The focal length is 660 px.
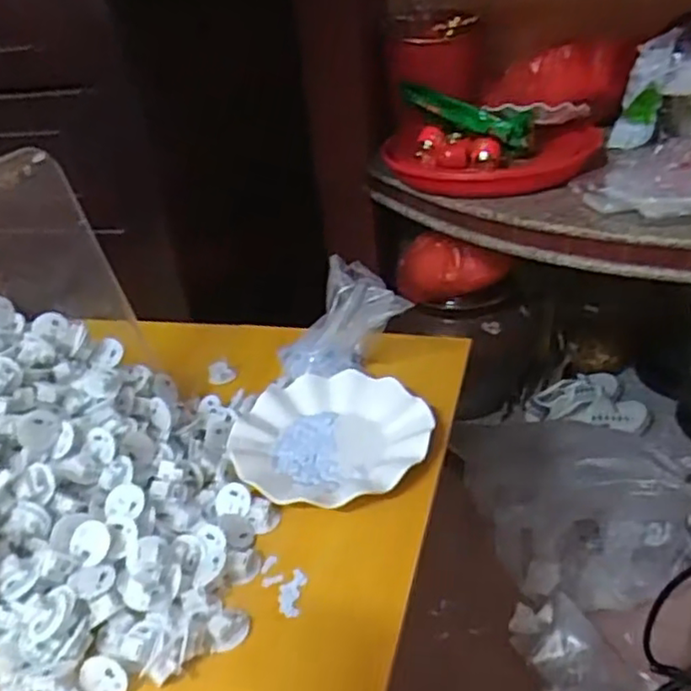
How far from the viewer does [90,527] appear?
507 millimetres

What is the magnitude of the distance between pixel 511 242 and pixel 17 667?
0.792m

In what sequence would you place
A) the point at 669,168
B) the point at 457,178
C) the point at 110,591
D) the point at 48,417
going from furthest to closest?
the point at 457,178 > the point at 669,168 > the point at 48,417 > the point at 110,591

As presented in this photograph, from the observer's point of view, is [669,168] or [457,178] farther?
[457,178]

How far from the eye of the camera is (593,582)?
103.9 cm

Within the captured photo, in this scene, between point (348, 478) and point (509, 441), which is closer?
point (348, 478)

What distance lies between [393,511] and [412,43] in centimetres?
92.7

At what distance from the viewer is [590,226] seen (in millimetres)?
901

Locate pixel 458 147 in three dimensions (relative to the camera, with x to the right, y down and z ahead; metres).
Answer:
(0.191, -0.332, 1.108)

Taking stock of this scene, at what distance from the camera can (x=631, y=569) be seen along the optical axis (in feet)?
3.372

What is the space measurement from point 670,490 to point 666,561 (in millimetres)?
249

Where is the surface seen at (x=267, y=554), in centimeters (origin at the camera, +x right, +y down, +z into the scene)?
(-6.3, 16.9, 53.1)

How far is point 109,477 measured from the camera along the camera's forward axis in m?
0.555

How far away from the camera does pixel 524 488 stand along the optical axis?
107.1cm

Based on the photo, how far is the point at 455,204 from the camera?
3.407 feet

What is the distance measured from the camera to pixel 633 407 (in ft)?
4.296

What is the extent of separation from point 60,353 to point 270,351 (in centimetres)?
26.2

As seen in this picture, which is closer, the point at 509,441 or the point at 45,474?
the point at 45,474

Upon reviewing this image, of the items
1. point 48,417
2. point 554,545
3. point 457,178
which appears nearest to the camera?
point 48,417

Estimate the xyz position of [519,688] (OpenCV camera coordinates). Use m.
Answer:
(0.264, 0.520, 1.000)

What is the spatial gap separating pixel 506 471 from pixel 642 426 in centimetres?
37.8

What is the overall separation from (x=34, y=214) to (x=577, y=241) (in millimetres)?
725

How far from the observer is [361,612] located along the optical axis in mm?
489
